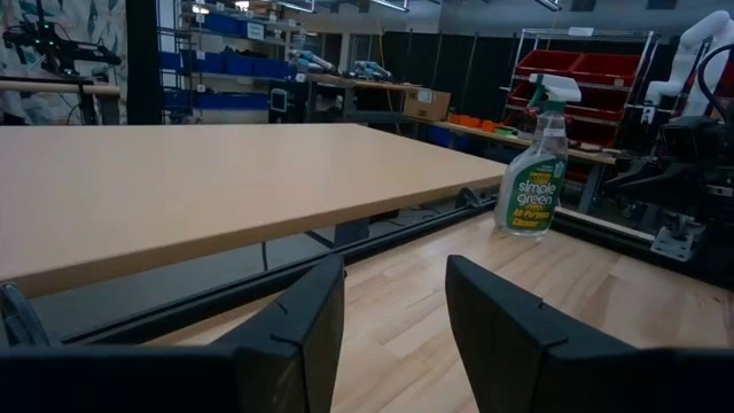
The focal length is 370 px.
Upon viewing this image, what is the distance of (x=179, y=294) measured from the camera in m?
0.413

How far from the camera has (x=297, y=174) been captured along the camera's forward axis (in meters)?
0.740

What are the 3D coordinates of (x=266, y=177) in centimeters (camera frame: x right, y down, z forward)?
(-19.3, -6.2, 69.8)

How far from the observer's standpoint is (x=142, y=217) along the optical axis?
47.7cm

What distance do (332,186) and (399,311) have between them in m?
0.332

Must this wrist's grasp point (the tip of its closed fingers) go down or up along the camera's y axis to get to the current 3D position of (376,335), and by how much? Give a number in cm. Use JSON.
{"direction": "down", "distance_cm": 10.9}

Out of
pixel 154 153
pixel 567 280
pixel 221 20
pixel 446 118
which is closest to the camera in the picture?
pixel 567 280

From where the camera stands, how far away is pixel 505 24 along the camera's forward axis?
4.365 m

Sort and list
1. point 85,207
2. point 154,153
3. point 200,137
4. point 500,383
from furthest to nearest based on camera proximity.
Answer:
point 200,137 → point 154,153 → point 85,207 → point 500,383

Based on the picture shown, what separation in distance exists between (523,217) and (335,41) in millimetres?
5059

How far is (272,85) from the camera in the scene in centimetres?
409.5

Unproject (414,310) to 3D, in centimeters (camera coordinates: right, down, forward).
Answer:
(5.2, 11.6, 42.8)

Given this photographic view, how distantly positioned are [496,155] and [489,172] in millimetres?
2262

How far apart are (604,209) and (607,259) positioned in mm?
2612

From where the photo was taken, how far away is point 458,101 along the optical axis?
412.4 centimetres

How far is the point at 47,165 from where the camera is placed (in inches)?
24.01

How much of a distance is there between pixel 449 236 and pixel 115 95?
2.267 m

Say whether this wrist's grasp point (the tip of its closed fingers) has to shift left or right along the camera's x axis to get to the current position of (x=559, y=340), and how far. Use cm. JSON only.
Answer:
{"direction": "right", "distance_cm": 2.1}

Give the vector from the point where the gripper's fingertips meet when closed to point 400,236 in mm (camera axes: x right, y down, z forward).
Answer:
(39, 23, 474)

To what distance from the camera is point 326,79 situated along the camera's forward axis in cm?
362.6

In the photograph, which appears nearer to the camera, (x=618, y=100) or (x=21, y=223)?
(x=21, y=223)

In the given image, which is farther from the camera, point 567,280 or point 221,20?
point 221,20

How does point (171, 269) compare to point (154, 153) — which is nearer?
point (171, 269)

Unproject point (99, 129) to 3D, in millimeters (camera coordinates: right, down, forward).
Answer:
(-661, -198, 899)

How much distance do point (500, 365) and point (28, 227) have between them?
53.5 cm

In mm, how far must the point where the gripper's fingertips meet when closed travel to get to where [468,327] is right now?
26

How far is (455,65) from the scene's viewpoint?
413.6 cm
